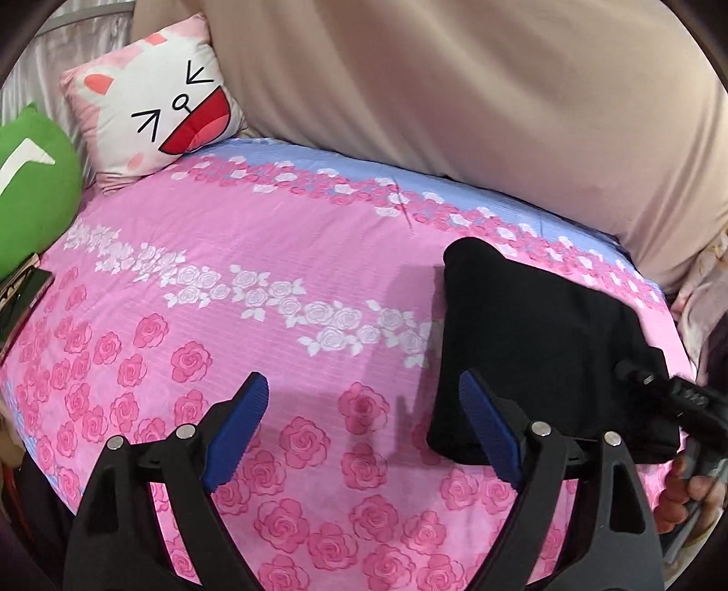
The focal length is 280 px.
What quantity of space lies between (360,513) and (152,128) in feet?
2.088

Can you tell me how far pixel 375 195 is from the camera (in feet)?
1.394

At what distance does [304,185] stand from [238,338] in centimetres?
29.7

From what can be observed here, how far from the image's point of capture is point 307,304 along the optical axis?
0.812ft

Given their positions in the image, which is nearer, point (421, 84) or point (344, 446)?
point (344, 446)

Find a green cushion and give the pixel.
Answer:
(32, 200)

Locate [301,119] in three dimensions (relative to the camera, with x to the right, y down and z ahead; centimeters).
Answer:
(-12.3, -35.9, 47.8)

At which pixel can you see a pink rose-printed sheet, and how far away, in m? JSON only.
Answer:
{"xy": [273, 255], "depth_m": 0.287}

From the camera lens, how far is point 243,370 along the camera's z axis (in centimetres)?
19.1

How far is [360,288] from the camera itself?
0.892ft

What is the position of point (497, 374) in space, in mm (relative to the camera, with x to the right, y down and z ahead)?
(89, 52, 163)

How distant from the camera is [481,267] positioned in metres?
0.226

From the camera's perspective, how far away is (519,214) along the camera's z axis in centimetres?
47.5

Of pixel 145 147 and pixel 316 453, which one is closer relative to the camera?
pixel 316 453

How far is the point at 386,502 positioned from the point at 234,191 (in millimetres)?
434

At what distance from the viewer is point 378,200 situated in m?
0.413

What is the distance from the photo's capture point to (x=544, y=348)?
0.587 ft

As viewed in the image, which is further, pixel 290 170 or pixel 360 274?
pixel 290 170

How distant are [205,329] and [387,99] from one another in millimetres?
450
